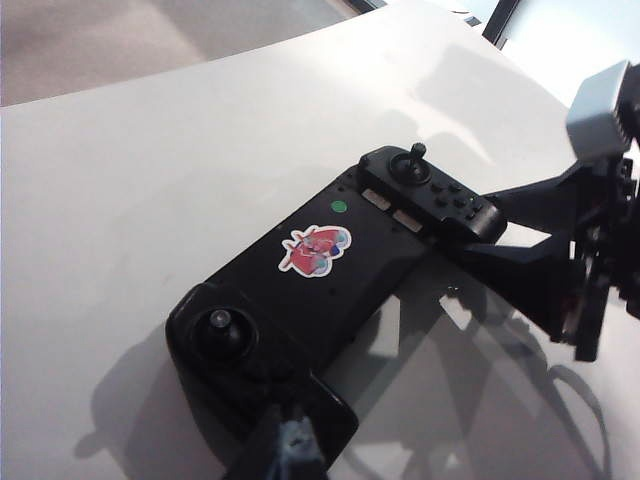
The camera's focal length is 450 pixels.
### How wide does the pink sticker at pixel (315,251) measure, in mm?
About 36 mm.

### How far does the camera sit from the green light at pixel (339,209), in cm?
Roughly 29.4 cm from the viewpoint.

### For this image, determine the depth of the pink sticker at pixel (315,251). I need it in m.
The camera is 0.271 m from the pink sticker at pixel (315,251).

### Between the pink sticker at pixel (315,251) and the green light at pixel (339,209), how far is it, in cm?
3.9 cm

